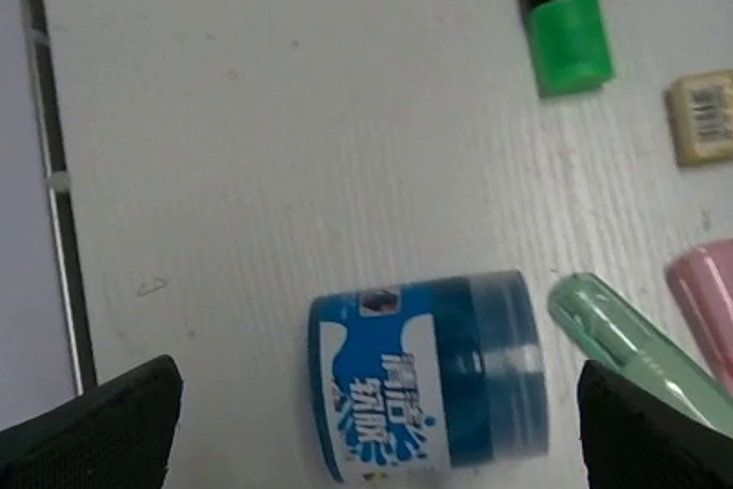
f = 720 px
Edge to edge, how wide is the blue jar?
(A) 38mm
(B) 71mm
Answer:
B
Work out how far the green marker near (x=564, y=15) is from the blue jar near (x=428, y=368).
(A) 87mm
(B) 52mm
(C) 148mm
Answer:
C
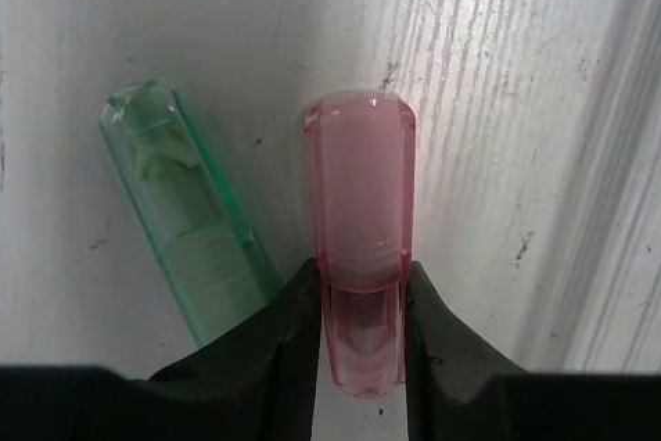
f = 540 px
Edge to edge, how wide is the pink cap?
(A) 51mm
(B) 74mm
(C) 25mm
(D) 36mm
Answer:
C
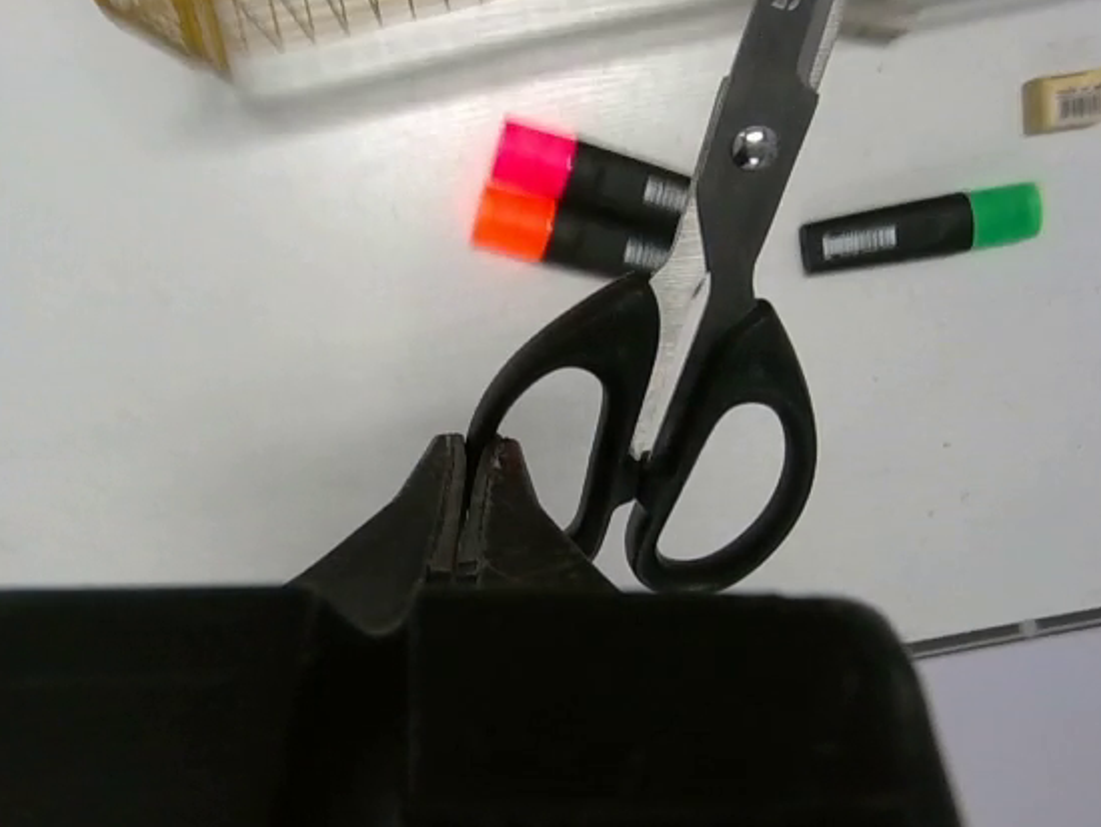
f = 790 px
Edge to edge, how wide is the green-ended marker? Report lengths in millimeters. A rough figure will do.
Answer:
26mm
